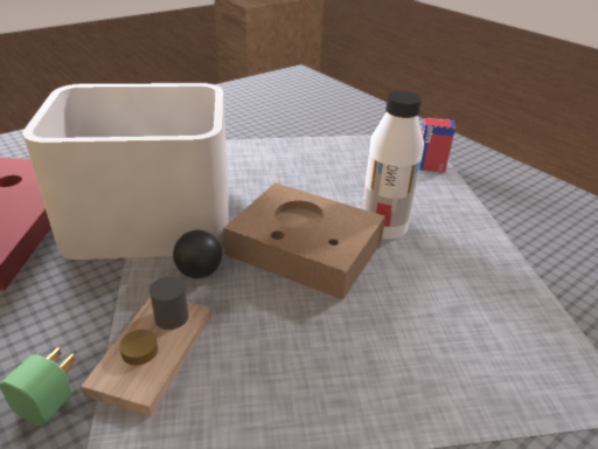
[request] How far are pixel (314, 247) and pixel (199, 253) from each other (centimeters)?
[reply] 9.9 centimeters
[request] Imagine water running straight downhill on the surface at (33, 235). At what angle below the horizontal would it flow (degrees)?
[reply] 89°
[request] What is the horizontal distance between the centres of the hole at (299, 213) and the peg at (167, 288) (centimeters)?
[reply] 15.5 centimeters
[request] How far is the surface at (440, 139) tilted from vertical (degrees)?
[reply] 0°
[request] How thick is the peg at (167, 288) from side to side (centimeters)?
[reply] 2.6 centimeters
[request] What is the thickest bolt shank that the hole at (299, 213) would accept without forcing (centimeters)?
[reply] 4.7 centimeters
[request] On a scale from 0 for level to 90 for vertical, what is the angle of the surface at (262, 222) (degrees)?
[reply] 0°
